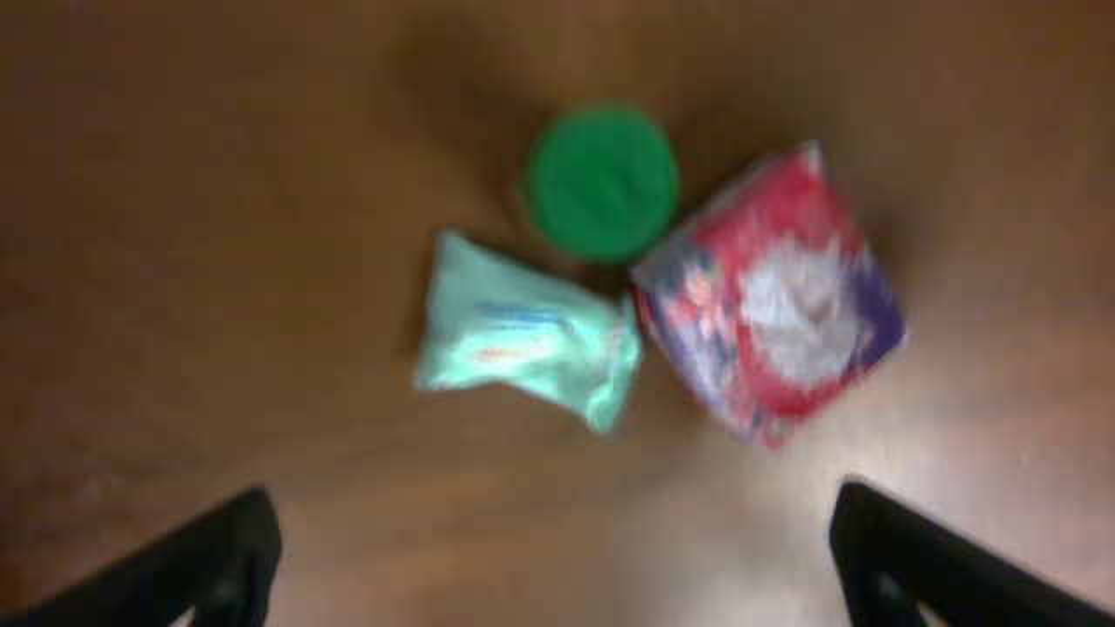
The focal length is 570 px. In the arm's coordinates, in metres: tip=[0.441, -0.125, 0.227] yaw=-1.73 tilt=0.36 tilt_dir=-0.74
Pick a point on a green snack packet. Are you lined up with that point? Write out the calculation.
Green snack packet: pixel (528, 333)
Spot straight below the gripper: (479, 323)
Error right in the image ≈ 0.025 m
Error up in the image ≈ -0.007 m
Image right, in the arm's axes = (cos(yaw), sin(yaw)) = (cos(-1.73), sin(-1.73)) = (-0.159, -0.987)
Image up, in the arm's axes = (-sin(yaw), cos(yaw)) = (0.987, -0.159)
Move = error right · image right + error up · image up = 0.025 · (-0.159, -0.987) + (-0.007) · (0.987, -0.159) = (-0.011, -0.024) m
Goal = tip + move = (0.441, -0.125) + (-0.011, -0.024) = (0.430, -0.149) m
Length of the move = √((-0.011)² + (-0.024)²) = 0.026 m
Lined up (within 0.02 m)? 0.026 ≥ 0.02, so no
